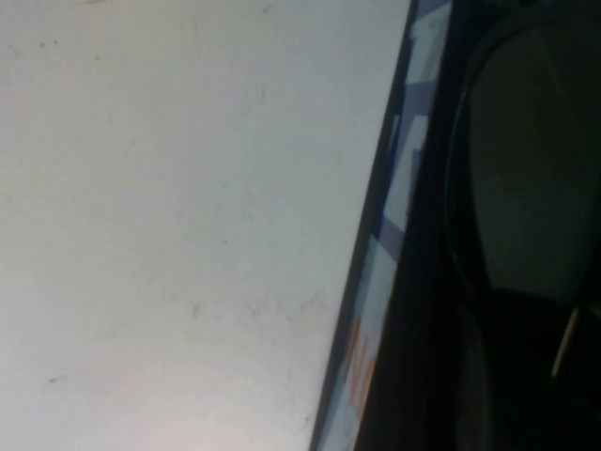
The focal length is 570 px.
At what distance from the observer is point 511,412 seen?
0.07 metres

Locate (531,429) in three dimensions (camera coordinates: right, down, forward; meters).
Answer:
(0.028, 0.023, 0.070)

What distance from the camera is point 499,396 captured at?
0.08 m

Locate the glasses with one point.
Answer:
(459, 236)

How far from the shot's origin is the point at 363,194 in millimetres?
154

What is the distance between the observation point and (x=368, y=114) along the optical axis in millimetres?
150

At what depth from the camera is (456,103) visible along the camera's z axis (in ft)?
0.45

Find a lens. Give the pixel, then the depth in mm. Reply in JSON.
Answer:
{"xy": [526, 179], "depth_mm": 140}

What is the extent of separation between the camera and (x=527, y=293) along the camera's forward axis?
0.468 ft

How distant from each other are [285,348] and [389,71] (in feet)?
0.26

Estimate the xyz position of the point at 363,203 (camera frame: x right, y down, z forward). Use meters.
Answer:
(0.018, -0.009, 0.155)

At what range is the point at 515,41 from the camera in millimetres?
135

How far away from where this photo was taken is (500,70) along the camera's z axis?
0.445 feet
